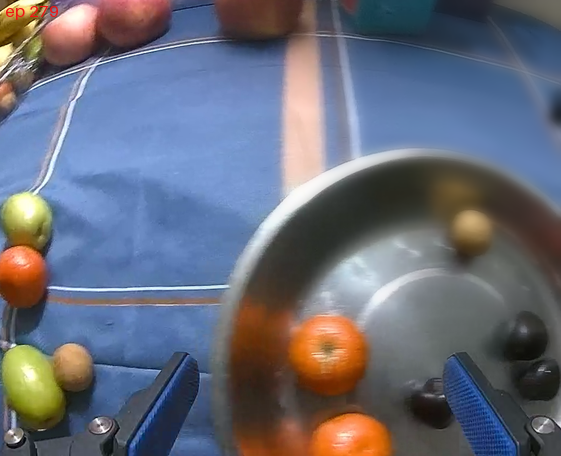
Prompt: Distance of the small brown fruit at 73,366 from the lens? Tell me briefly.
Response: 14.4 cm, roughly.

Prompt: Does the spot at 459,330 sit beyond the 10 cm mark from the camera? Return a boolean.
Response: true

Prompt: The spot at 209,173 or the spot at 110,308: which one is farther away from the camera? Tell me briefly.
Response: That's the spot at 209,173.

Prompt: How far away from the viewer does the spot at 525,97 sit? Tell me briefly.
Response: 23.6 cm.

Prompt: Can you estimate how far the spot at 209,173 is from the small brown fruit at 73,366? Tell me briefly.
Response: I'd say 13.7 cm.

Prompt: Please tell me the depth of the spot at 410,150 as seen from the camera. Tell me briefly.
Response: The camera is 17.0 cm from the spot at 410,150.

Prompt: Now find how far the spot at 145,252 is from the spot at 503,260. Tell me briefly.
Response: Approximately 21.6 cm.

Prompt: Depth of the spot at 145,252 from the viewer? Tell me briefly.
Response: Close to 18.6 cm.

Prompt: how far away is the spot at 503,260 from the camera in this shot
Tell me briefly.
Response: I'd say 17.2 cm.

